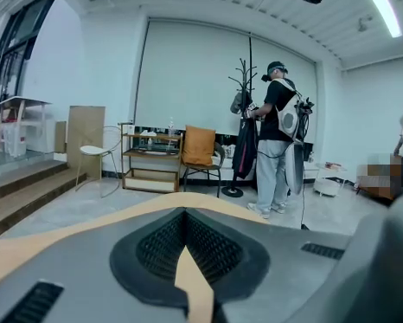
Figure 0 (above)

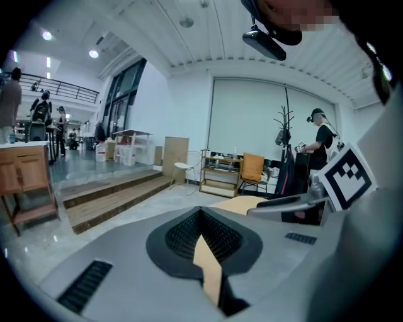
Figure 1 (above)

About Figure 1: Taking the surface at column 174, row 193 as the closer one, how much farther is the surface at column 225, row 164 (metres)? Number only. 0.5
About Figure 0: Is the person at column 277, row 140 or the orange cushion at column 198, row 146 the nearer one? person
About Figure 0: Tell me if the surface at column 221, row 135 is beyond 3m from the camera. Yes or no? no
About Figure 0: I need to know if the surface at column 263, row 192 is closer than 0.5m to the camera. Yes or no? no
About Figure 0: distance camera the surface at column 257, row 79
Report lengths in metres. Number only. 1.8
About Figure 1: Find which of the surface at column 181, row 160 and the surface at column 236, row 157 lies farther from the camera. surface at column 181, row 160
